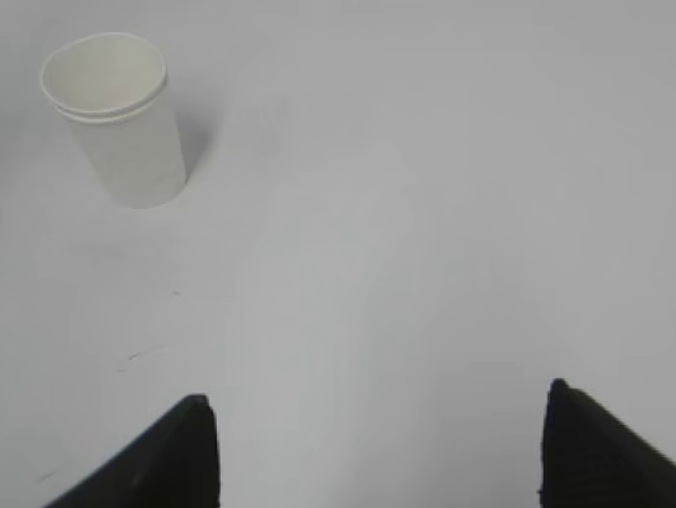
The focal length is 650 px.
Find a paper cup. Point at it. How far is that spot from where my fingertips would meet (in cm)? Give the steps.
Where the fingertips would meet: pixel (380, 435), depth ≈ 12.1 cm
Paper cup: pixel (106, 79), depth ≈ 41.7 cm
Forward = object depth − fingertip depth = 41.7 − 12.1 = 29.6 cm
Right of the fingertips ≈ -17.6 cm
Down from the fingertips ≈ -16.2 cm
Straight-line distance = √(forward² + right² + down²) = √(29.6² + (-17.6)² + (-16.2)²) = 38.1 cm
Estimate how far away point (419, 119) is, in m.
0.496
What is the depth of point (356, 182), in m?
0.457
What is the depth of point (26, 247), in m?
0.418
